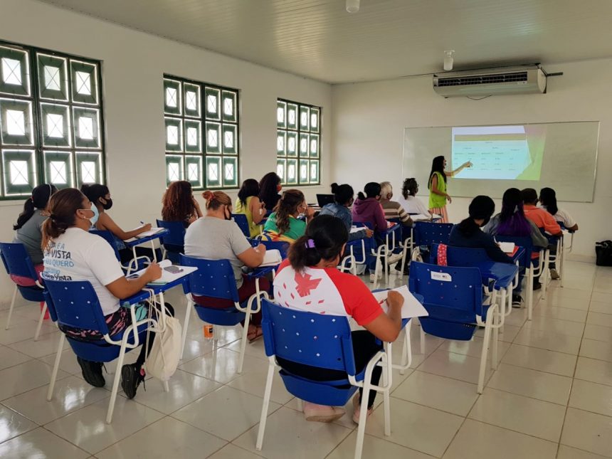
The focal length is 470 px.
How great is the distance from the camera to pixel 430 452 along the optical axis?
2191mm

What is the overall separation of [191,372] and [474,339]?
84.9 inches

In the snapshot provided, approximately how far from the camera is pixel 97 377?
2.76 m

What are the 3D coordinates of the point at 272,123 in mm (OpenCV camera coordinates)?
(-548, -1756, 7785)

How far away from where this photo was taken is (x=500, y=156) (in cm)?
766

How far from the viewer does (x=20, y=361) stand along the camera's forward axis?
3207 millimetres

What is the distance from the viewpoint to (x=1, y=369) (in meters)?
3.07

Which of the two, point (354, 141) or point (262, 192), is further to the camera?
point (354, 141)

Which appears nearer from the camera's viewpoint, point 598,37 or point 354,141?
point 598,37

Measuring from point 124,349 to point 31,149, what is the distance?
325cm

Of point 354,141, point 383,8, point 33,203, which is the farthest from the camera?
point 354,141

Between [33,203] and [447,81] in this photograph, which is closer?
[33,203]

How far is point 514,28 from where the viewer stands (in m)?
5.32

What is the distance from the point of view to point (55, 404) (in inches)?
103

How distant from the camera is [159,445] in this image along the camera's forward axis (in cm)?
224

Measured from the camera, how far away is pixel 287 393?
2760 mm

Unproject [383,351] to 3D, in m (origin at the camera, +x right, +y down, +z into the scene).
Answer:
(0.34, 0.54, 2.08)

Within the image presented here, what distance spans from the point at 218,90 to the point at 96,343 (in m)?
5.12

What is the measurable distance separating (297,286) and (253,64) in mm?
6054

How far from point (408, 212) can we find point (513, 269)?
3305mm

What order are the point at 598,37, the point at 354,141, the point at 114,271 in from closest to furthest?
the point at 114,271 → the point at 598,37 → the point at 354,141

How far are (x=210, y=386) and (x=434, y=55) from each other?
5646 millimetres

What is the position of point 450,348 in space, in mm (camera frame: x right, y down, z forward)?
(1074, 881, 3484)
